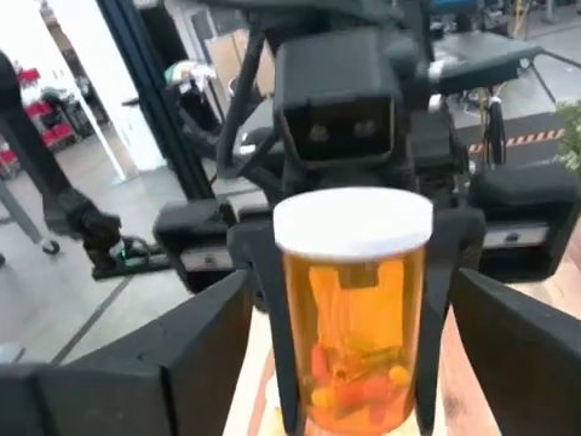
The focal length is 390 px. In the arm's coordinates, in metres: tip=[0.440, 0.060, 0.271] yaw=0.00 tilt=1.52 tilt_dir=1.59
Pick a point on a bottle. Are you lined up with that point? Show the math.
Bottle: pixel (352, 320)
Going straight down, the gripper lands at: (355, 286)
Error right in the image ≈ -0.003 m
Error up in the image ≈ -0.004 m
Image right, in the arm's axes = (cos(yaw), sin(yaw)) = (cos(0.00), sin(0.00)) = (1.000, 0.000)
Image up, in the arm's axes = (-sin(yaw), cos(yaw)) = (0.000, 1.000)
Move = error right × image right + error up × image up = -0.003 × (1.000, 0.000) + (-0.004) × (0.000, 1.000) = (-0.003, -0.004) m
Goal = tip + move = (0.440, 0.060) + (-0.003, -0.004) = (0.437, 0.056) m
Length of the move = √((-0.003)² + (-0.004)²) = 0.005 m
Lined up (within 0.02 m)? 0.005 < 0.02, so yes
